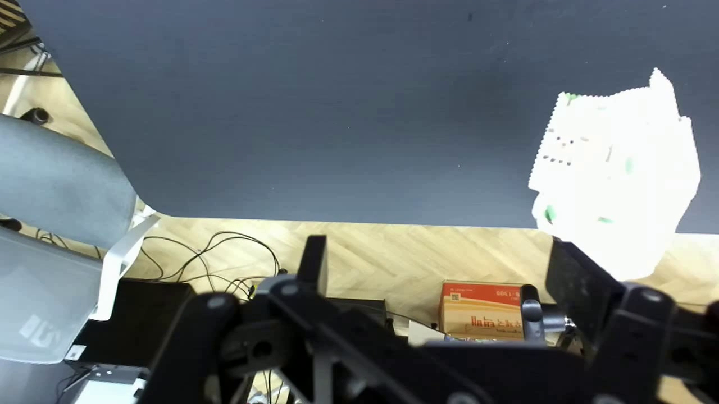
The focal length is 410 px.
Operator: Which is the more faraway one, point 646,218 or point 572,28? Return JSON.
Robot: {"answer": "point 572,28"}
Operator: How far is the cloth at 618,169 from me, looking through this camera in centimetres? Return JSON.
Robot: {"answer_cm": 24.7}
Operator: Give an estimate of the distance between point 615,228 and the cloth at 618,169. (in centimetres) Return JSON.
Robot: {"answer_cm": 5.0}
